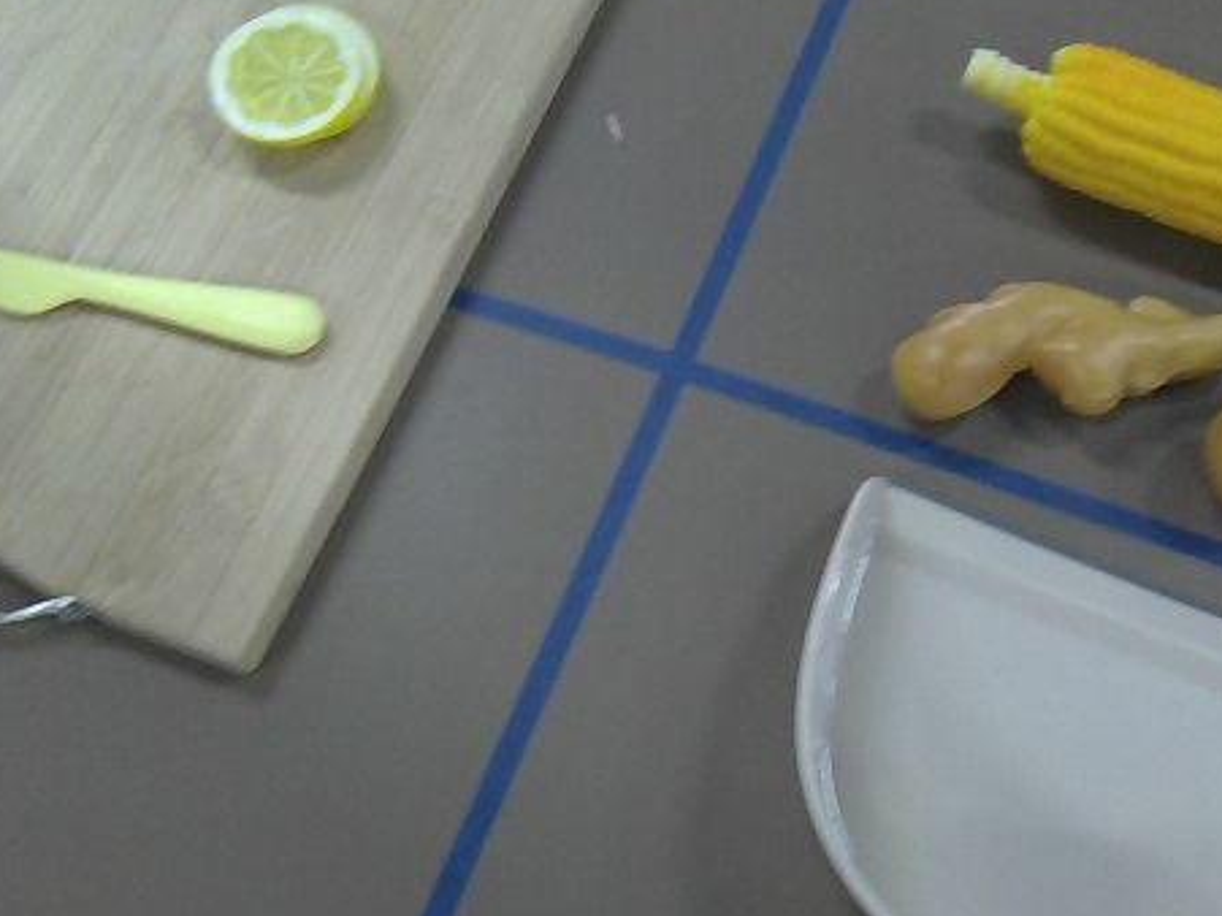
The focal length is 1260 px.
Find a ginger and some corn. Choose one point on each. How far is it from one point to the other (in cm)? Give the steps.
Ginger: pixel (1098, 353), depth ≈ 45.0 cm
Corn: pixel (1128, 131), depth ≈ 46.2 cm
Offset across the image ≈ 8.6 cm
Depth offset = 46.2 − 45.0 = 1.2 cm
Straight-line distance = √(offset across the image² + depth offset²) = √(8.6² + 1.2²) = 8.7 cm
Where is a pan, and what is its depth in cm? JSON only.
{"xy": [1201, 855], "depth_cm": 42.3}
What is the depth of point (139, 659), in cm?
44.5
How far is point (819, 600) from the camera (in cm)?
42.2
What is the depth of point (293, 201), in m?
0.484
